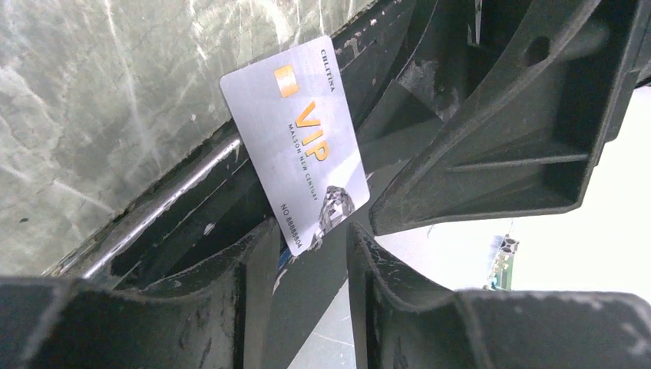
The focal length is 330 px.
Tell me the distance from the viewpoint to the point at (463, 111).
117 millimeters or so.
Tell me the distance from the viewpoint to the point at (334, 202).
171 millimeters or so.
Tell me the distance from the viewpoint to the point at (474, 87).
172 millimeters or so.
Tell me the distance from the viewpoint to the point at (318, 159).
157 millimeters or so.
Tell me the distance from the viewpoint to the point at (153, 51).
97 millimeters or so.
